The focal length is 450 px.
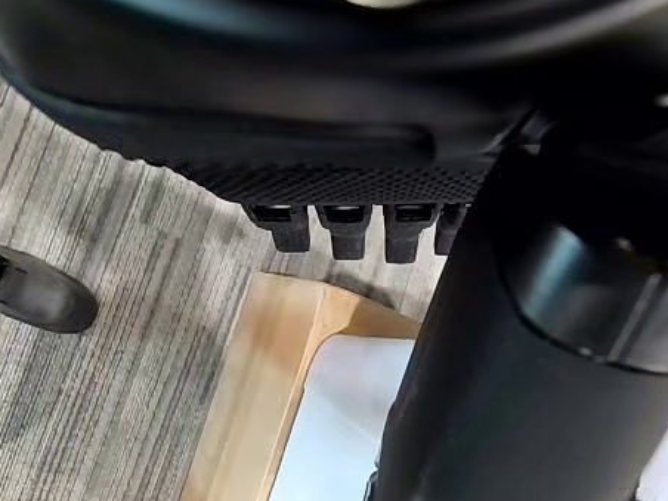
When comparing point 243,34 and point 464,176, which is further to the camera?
point 464,176

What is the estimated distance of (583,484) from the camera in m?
0.059

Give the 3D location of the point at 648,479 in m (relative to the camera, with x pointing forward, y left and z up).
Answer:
(0.480, -0.376, -0.274)

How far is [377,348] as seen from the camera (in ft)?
1.412

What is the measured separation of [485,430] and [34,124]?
0.580 meters

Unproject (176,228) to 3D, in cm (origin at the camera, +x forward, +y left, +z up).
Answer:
(58.8, 19.5, 2.6)

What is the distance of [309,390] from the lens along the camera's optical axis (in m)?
0.486

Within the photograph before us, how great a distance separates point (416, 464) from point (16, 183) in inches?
22.18

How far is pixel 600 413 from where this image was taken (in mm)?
55

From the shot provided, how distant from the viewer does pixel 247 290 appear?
2.101ft

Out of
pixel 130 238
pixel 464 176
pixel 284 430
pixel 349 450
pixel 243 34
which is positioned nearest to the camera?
pixel 243 34

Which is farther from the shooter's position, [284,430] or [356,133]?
[284,430]

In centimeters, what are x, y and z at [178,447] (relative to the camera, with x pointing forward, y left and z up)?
(59.9, 20.7, -26.3)

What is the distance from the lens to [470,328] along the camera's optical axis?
6.1cm

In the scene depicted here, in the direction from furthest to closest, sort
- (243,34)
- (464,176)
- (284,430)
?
(284,430), (464,176), (243,34)

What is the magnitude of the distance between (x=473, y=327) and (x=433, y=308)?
1.1 centimetres

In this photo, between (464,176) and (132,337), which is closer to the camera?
(464,176)

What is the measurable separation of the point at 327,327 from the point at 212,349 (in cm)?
20.0

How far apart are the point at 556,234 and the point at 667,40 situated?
0.074ft

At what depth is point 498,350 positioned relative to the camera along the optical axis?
58mm

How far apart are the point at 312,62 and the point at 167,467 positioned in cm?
66.1

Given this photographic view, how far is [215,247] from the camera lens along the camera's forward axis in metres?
0.615

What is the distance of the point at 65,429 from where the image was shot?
53.7 cm
